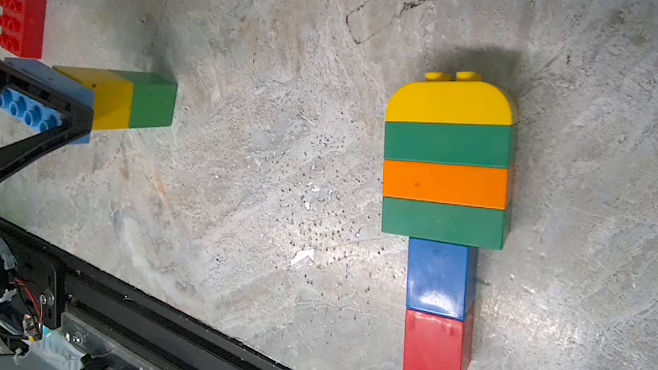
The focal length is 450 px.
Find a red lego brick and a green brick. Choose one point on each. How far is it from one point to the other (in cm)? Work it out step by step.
Red lego brick: at (438, 337), depth: about 24.3 cm
Green brick: at (469, 226), depth: about 22.6 cm
Difference in the image plane: about 5.8 cm
Depth difference = 24.3 - 22.6 = 1.7 cm
Total distance = sqrt(difference in the image plane^2 + depth difference^2) = sqrt(5.8^2 + 1.7^2) = 6.0 cm
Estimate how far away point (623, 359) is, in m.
0.230
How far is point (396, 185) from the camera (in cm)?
24.1
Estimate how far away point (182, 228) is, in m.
0.367
